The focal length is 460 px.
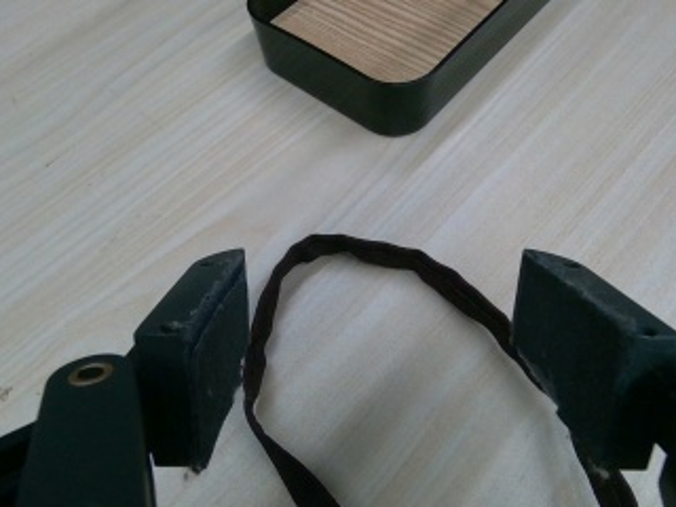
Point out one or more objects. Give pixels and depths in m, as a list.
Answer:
- crinkled strap (391, 263): 0.172 m

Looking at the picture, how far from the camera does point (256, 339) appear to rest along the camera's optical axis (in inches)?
6.44

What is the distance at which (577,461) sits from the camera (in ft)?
0.46

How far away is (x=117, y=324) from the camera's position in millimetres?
172

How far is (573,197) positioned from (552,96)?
0.181 feet

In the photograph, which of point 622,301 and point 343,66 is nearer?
point 622,301

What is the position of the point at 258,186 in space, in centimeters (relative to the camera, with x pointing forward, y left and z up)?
(19.5, 3.4, 2.8)

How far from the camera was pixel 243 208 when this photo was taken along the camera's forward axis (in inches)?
7.52

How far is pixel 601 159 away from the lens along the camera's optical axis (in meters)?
0.19

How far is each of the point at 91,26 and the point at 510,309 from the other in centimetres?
26.4

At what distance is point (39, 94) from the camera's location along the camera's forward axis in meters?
0.23

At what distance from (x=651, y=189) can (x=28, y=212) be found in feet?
0.86

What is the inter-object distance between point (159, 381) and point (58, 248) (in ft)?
0.50

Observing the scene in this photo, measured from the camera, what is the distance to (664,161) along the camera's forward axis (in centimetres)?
18.6

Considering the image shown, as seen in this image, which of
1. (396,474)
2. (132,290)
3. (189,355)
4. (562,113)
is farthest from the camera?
(562,113)

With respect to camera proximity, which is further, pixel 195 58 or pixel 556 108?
pixel 195 58

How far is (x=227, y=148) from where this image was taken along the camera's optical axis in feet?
0.68

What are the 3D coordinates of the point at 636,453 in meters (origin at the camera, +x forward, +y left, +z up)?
(0.074, -0.049, -0.033)
